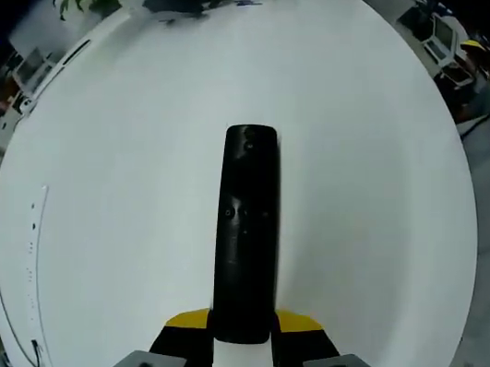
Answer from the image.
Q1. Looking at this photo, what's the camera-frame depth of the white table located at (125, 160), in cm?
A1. That's 15.3 cm.

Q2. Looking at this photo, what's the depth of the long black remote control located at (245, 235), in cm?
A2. That's 12.4 cm.

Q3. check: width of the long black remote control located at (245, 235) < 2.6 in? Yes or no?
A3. yes

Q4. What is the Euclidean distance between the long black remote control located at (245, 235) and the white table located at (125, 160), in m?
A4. They're about 0.132 m apart.

